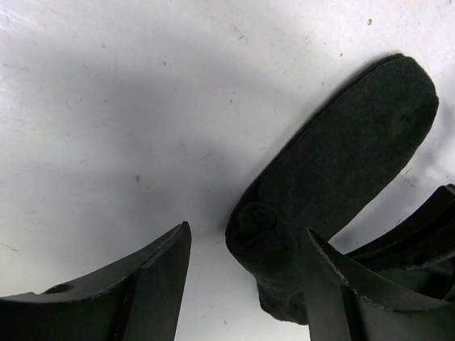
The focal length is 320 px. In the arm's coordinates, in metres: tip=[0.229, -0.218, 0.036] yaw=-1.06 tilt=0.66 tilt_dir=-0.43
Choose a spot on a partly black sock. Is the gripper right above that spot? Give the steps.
Partly black sock: at (365, 135)
Where the gripper would land: (218, 206)
Gap right in the image ≈ 0.097 m
Gap up in the image ≈ 0.026 m
Image right, in the arm's axes = (cos(yaw), sin(yaw)) = (cos(-1.06), sin(-1.06)) = (0.489, -0.872)
Image up, in the arm's axes = (-sin(yaw), cos(yaw)) = (0.872, 0.489)
Move = gap right × image right + gap up × image up = 0.097 × (0.489, -0.872) + 0.026 × (0.872, 0.489) = (0.070, -0.072) m
New position = tip + move = (0.229, -0.218) + (0.070, -0.072) = (0.299, -0.290) m
Distance to move = √(0.070² + (-0.072)²) = 0.100 m
Lined up (within 0.02 m)? 0.100 ≥ 0.02, so no
